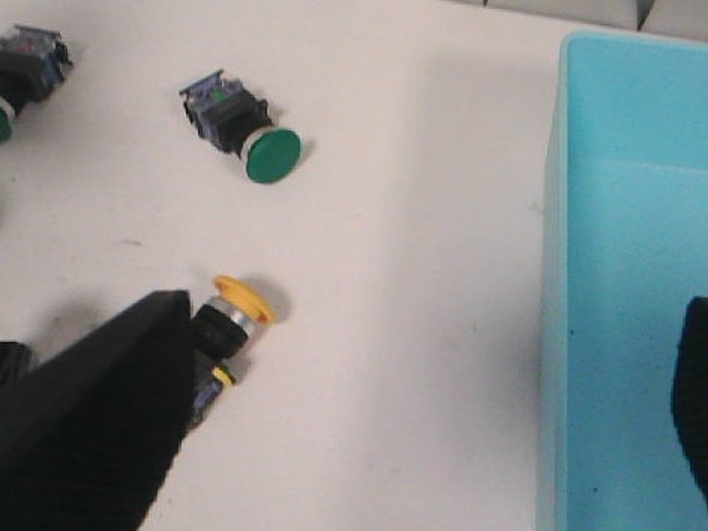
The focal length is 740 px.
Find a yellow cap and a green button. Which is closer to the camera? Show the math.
Yellow cap: pixel (240, 294), depth ≈ 37.6 cm
Green button: pixel (273, 155), depth ≈ 44.1 cm
Depths: 37.6 < 44.1
Closer: yellow cap
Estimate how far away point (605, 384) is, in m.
0.39
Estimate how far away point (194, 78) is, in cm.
50.2
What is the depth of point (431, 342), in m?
0.40
